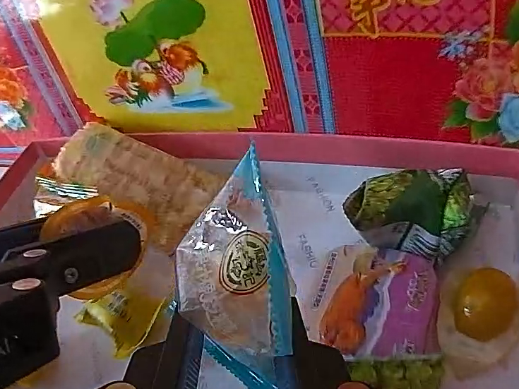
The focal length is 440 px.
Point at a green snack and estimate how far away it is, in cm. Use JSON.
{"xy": [421, 213], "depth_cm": 15.0}
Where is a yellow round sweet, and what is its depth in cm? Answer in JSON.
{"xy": [487, 299], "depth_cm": 13.5}
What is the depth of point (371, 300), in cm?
14.8
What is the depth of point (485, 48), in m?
0.135
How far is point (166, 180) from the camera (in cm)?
20.9
